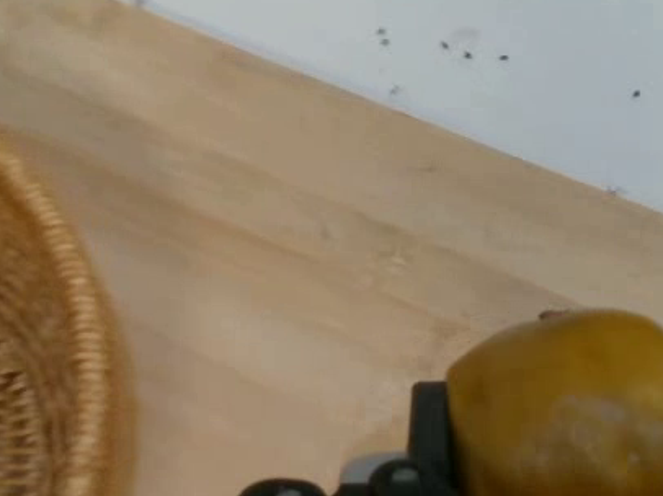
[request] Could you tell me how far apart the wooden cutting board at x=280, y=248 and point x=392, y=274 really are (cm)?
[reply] 4.4 cm
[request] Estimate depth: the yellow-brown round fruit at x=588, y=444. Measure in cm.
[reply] 14.2 cm
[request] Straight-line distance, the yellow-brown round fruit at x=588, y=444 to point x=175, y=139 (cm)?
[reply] 28.2 cm
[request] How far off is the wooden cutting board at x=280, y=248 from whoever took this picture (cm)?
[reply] 37.2 cm
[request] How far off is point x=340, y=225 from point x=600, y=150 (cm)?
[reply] 10.9 cm
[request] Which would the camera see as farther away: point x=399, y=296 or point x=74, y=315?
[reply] Point x=399, y=296
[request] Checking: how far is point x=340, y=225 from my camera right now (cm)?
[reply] 37.3 cm
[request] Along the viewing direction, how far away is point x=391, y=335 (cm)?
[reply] 35.3 cm
